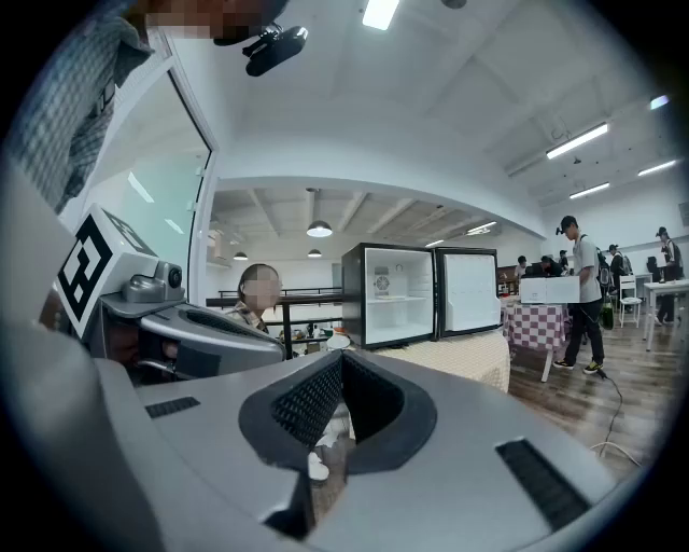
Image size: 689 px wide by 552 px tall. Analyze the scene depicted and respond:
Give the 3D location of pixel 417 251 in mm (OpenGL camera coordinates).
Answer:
(371, 109, -793)

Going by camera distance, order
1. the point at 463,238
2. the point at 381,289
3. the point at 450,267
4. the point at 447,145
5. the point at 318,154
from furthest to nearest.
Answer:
the point at 463,238
the point at 447,145
the point at 318,154
the point at 381,289
the point at 450,267

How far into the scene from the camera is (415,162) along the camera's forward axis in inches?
73.21

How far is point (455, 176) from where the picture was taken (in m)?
1.986

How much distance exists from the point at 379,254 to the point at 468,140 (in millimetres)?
3163

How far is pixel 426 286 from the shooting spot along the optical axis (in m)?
0.806

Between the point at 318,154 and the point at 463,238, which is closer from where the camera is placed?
the point at 318,154

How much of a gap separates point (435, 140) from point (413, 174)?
90.6 cm

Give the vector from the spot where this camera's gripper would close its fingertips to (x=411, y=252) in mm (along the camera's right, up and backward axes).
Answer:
(349, 156, -691)

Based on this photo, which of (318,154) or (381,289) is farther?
(318,154)

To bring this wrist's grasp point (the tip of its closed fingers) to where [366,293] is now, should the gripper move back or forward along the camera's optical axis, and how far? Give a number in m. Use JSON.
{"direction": "forward", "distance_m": 0.592}

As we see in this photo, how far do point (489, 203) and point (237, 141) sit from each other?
3843 millimetres

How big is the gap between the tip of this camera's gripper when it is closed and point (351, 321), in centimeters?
71.0

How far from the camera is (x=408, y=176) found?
1.844m

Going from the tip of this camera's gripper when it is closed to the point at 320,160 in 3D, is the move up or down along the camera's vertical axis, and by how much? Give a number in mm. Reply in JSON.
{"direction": "up", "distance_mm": 1347}

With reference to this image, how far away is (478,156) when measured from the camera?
6.679 feet

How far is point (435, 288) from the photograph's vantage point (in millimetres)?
771

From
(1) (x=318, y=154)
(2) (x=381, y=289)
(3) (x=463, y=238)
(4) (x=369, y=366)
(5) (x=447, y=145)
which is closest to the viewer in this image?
(4) (x=369, y=366)

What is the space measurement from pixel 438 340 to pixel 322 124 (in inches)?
99.78

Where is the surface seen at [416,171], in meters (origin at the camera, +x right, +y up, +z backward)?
(0.945, 1.346, -1.864)

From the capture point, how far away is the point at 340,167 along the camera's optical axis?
1.677 m

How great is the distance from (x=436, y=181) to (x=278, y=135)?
216.3 cm

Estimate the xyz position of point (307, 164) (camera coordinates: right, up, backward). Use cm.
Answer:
(-42.7, 122.2, -160.9)

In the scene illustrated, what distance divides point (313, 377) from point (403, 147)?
103.01 inches

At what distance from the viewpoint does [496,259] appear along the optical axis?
2.402ft

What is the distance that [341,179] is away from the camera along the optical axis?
1.676m

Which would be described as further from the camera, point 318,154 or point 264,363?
point 318,154
